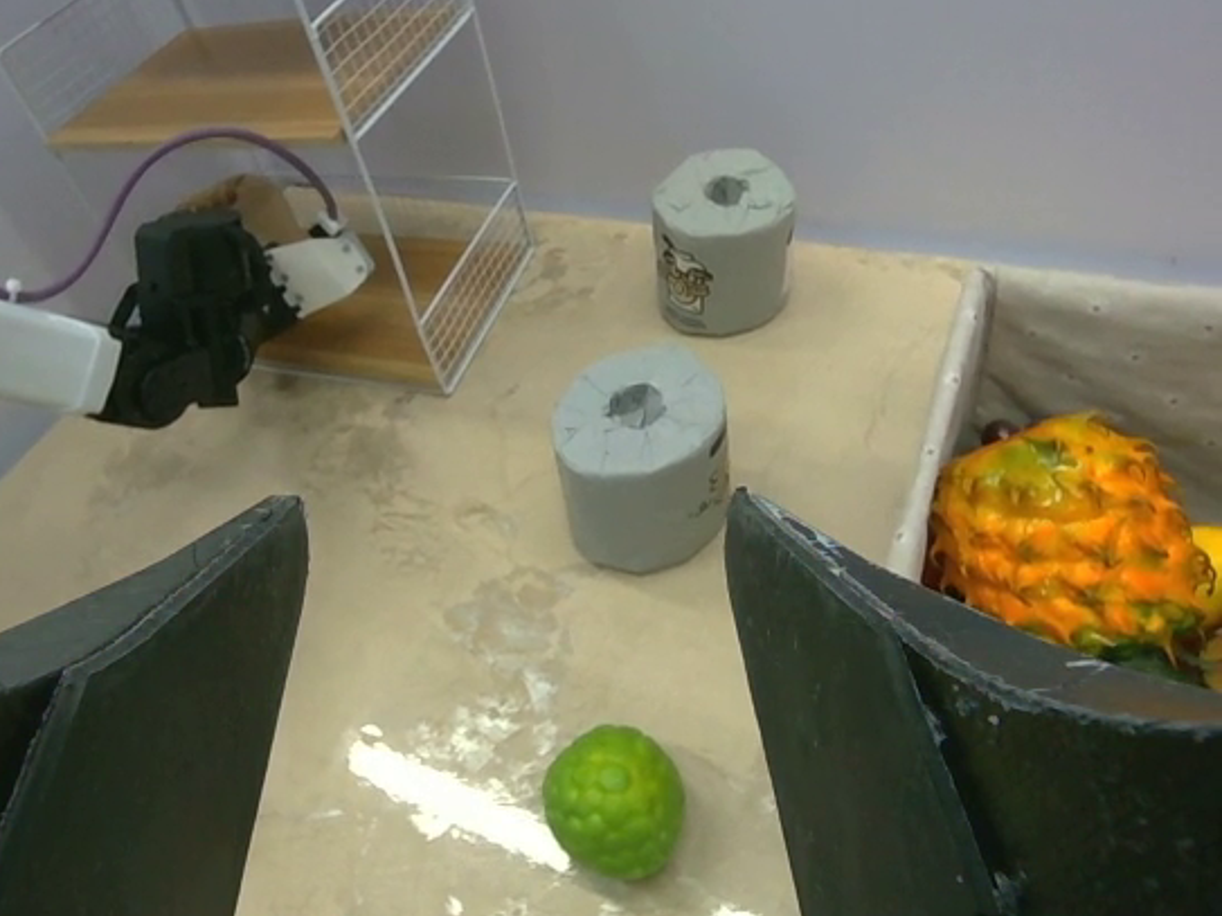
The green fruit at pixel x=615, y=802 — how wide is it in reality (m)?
Approximately 0.073 metres.
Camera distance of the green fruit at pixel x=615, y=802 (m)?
Approximately 0.436 metres.
